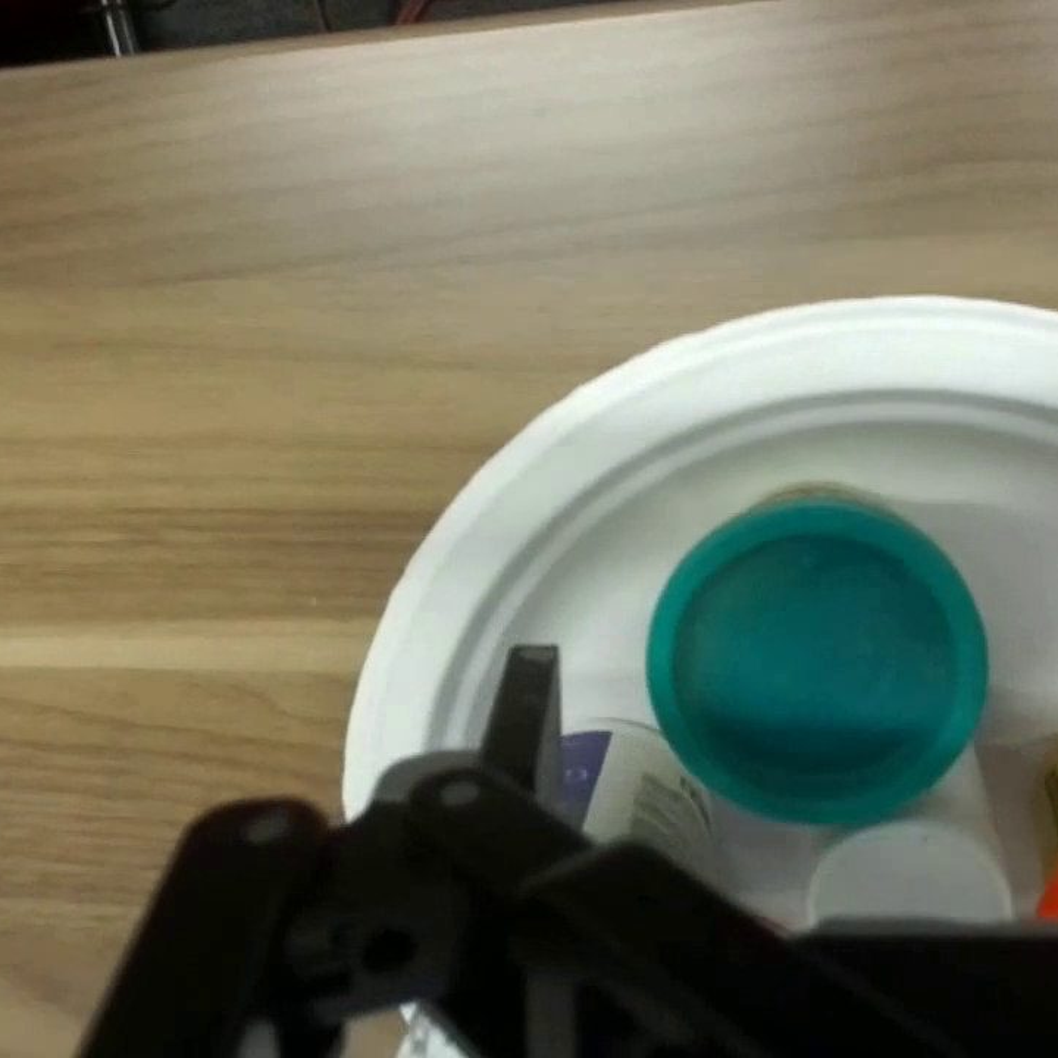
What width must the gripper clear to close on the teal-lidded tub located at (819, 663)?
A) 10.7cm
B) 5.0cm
B
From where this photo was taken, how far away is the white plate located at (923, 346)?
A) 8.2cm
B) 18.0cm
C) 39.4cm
B
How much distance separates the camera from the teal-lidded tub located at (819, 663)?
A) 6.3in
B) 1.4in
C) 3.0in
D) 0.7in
A
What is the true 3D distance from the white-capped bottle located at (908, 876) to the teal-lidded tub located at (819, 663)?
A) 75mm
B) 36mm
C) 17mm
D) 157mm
B
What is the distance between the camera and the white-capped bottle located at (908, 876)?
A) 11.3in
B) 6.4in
B
